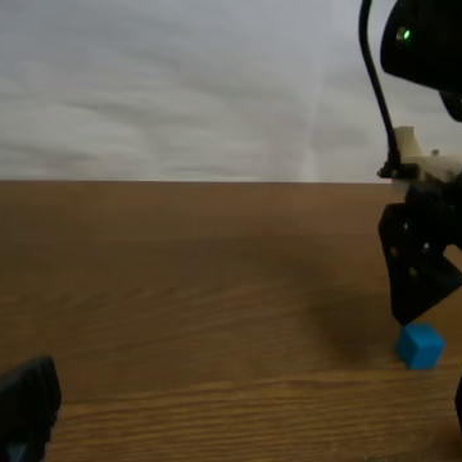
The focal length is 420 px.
To set a sponge in the same half of the image as the blue cube at (420, 347), should the robot put it in the right or left half?
[a] right [b] left

a

A crop window starts centred on the image; to bring it closer to the blue cube at (420, 347), should it slide right or left?
[a] right [b] left

a

